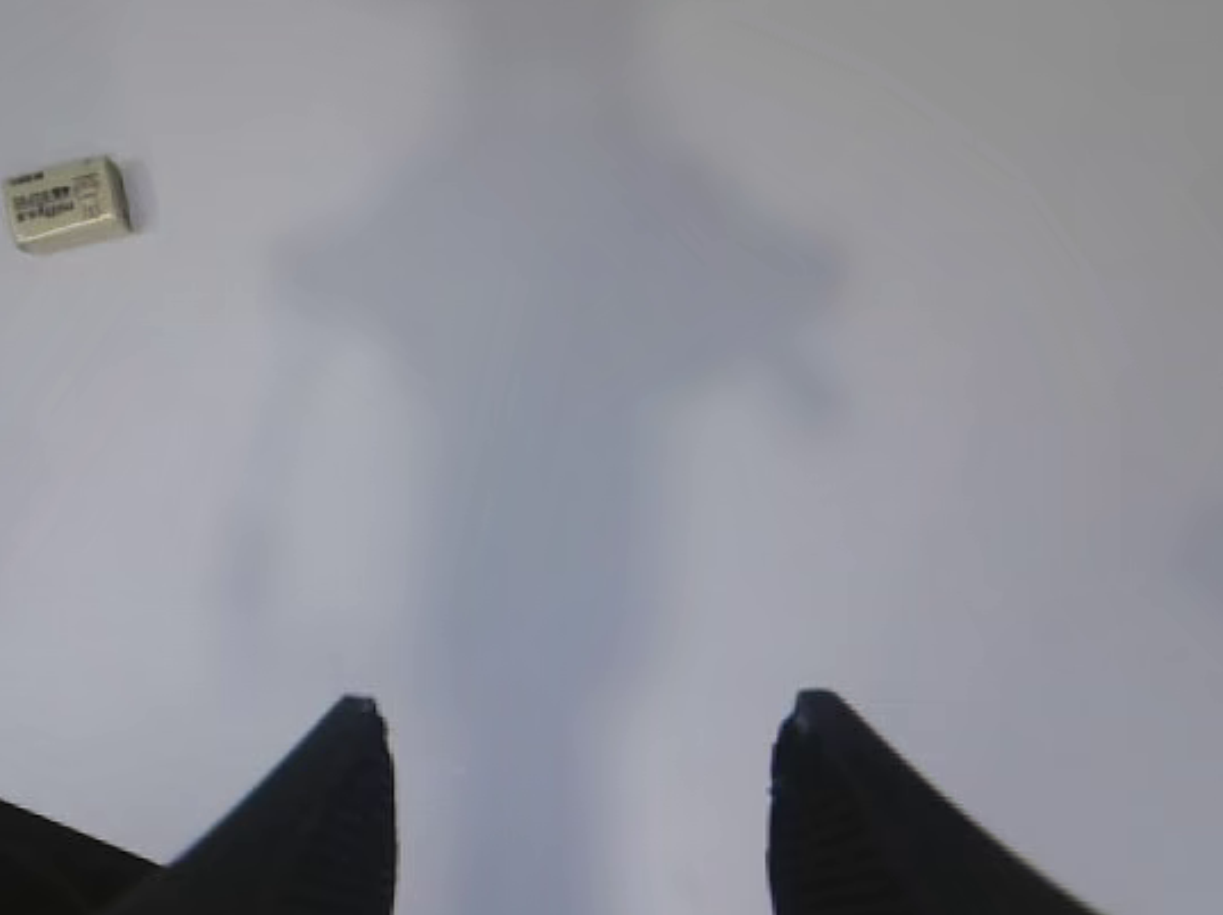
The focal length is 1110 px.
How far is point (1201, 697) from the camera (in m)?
0.332
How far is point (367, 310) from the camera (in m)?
0.347
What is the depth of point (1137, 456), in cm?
33.5
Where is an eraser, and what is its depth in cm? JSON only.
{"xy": [69, 205], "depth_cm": 34.0}
